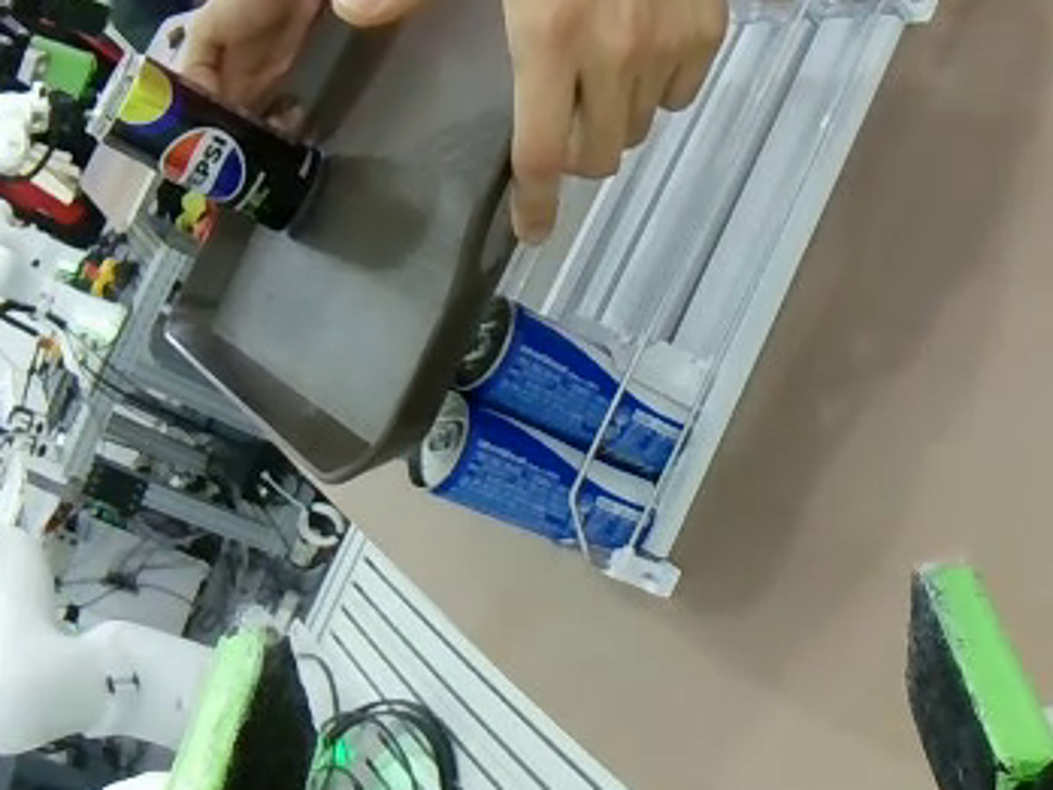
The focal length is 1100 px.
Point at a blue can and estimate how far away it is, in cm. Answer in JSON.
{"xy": [491, 464], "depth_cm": 52.3}
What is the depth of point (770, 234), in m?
0.635
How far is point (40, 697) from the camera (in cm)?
79.1
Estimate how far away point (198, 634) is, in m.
3.208
